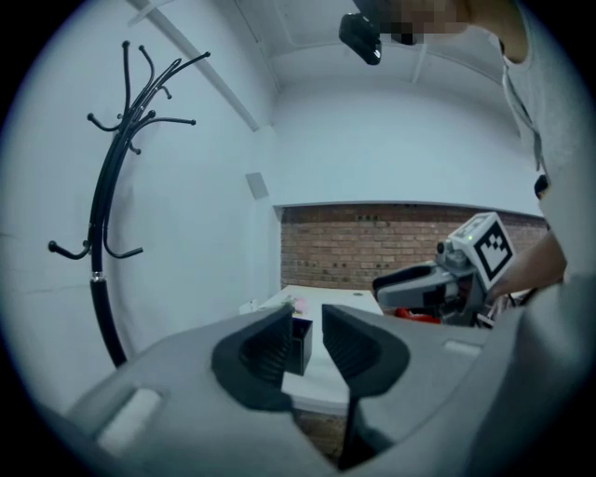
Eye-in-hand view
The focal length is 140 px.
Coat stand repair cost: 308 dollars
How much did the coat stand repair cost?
The repair cost 308 dollars.
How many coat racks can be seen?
There is one coat rack.
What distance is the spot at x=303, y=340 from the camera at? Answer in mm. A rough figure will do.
It's 266 millimeters away.
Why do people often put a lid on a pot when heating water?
A lid keeps the heat in, so the water boils sooner.
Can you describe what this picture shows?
A wide, round view from a gripper shows its two dark fingers in front of a pale table, with a black coat stand on the left, a brick wall section behind and a person with another gripper device on the right.
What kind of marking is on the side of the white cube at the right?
It has a black and white pattern of squares, like a printed code.
